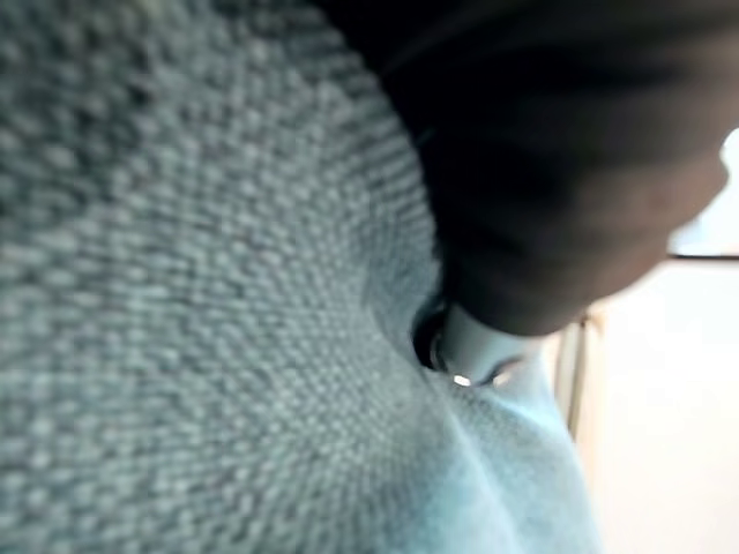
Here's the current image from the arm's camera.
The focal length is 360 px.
Please give distance of pixel (15,226) from pixel (176,431). Give it in mm. Just the number.
41
In the actual world, pixel (275,521) is how far from pixel (232,421), in mm? Just the number.
20
Tell me how far into the scene pixel (601,297) sits, measured from the camera. Give it in mm. Just the number.
68
